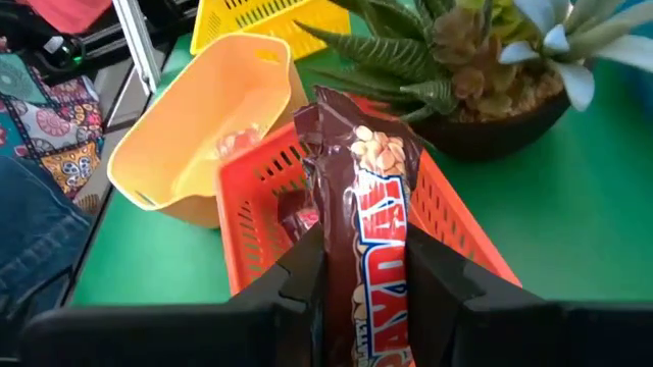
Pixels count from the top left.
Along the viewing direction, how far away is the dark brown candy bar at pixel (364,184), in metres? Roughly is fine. ~0.08 metres
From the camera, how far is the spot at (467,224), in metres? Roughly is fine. ~0.13 metres
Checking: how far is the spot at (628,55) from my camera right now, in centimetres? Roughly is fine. ~12 centimetres
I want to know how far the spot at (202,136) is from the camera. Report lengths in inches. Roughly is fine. ~12 inches
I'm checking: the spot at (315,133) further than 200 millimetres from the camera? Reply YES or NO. NO
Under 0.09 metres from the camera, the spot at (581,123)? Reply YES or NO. NO
